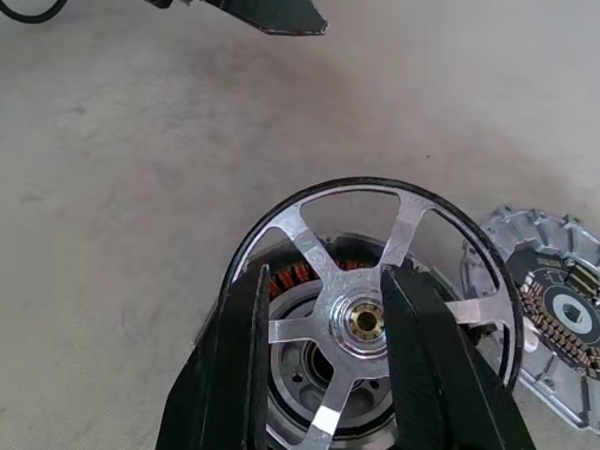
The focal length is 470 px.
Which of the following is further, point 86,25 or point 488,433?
point 86,25

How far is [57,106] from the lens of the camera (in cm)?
24.4

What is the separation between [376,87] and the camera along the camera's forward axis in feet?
0.839

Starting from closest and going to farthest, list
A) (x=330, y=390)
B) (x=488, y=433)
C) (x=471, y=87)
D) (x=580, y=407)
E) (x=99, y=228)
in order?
(x=488, y=433), (x=330, y=390), (x=580, y=407), (x=99, y=228), (x=471, y=87)

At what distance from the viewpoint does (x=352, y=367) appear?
0.108m

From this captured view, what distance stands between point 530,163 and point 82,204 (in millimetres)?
209

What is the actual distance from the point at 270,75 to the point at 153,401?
18.0 cm

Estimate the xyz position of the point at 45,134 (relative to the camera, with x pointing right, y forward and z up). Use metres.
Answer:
(-0.131, 0.232, 0.047)

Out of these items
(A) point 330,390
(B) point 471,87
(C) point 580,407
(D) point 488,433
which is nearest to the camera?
(D) point 488,433

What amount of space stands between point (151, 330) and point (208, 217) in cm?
5.5

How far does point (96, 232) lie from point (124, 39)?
5.65 inches

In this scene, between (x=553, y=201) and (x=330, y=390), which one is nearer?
(x=330, y=390)

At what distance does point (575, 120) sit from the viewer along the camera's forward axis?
243 mm

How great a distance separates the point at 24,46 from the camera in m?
0.274

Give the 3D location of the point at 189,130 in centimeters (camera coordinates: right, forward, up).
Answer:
(-5.6, 23.5, 4.9)

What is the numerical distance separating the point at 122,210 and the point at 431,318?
0.163m

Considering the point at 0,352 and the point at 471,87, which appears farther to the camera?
the point at 471,87

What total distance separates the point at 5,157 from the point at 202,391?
8.40 inches

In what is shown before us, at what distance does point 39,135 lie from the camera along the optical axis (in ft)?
0.759

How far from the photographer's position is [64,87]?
25.3cm

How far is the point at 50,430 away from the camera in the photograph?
0.153 metres

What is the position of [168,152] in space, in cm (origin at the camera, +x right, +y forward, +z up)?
(-6.5, 22.6, 3.6)

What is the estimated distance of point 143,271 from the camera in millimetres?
188
